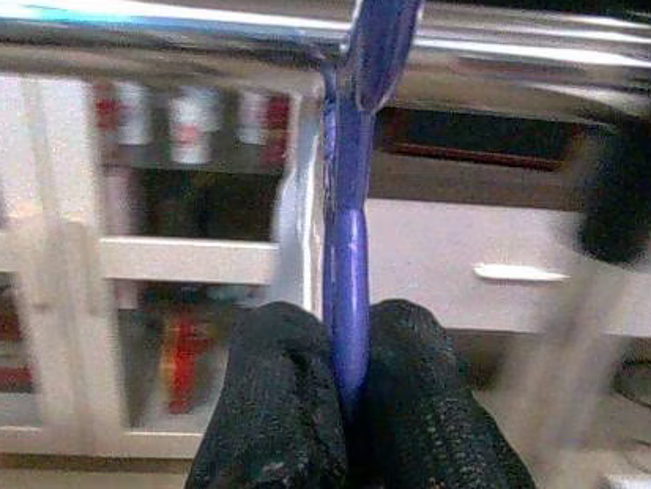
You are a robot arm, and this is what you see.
Farther one, pixel <251, 123> or pixel <229, 374>? Answer: pixel <251, 123>
Checking: how far is pixel <262, 120> from my camera right now, in centimeters? Number only. Answer: 80.7
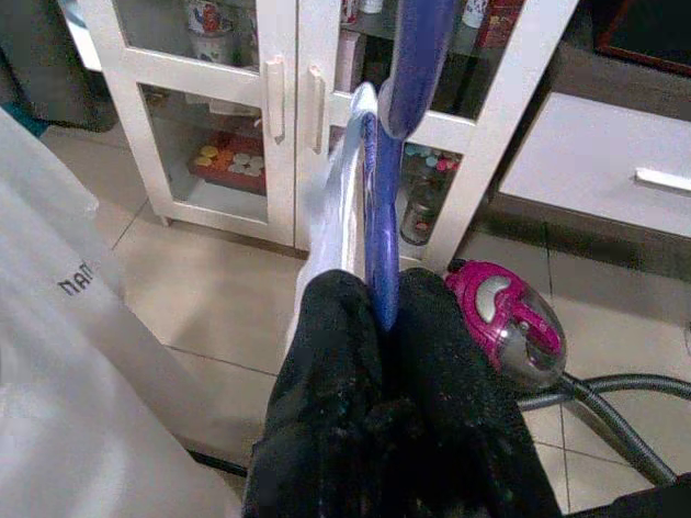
Farther one, pixel <422, 158> or pixel <392, 80>? Answer: pixel <422, 158>
Checking: how far is pixel <301, 35> from my camera right now, in centimeters? Number only. Answer: 63.1
